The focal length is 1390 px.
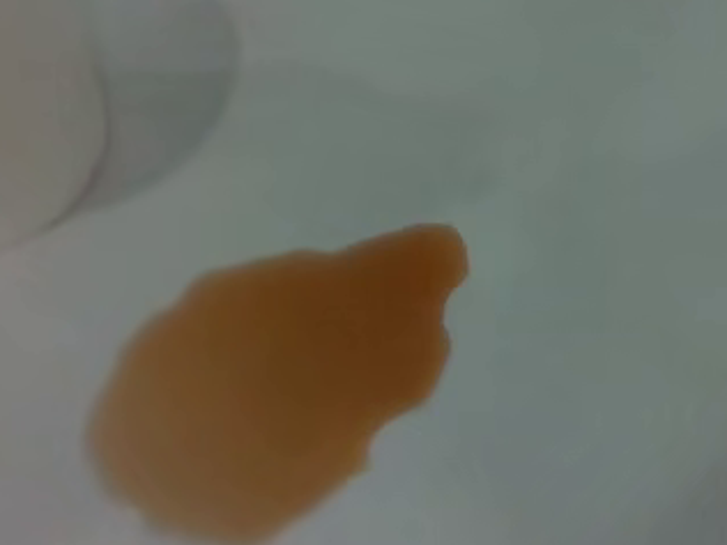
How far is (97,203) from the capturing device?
31.8 centimetres

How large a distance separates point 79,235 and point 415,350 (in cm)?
8.7

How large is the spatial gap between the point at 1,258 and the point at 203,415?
0.225 feet

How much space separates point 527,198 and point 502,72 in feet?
0.115

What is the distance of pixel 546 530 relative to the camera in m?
0.244

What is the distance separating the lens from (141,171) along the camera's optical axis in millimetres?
319

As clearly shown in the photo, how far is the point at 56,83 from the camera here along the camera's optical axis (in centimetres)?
30.2

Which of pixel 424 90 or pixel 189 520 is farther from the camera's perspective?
pixel 424 90

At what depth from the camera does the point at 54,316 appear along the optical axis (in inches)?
11.99

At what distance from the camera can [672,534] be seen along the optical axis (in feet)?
0.776

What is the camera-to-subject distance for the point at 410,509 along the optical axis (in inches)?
10.03

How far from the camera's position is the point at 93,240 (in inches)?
12.32

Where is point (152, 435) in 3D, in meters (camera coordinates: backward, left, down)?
(-0.281, 0.041, 0.032)

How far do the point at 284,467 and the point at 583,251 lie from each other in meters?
0.071

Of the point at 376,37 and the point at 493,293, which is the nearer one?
the point at 493,293

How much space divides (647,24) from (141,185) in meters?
0.117

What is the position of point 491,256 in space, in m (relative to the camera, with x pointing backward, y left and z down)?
(-0.279, -0.026, -0.003)

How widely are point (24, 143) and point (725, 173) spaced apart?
14.5 cm

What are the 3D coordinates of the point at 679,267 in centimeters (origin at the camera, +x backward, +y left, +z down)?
(-26.4, -6.1, -0.1)

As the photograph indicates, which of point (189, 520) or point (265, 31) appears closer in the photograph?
point (189, 520)

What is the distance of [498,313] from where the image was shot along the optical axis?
271 millimetres
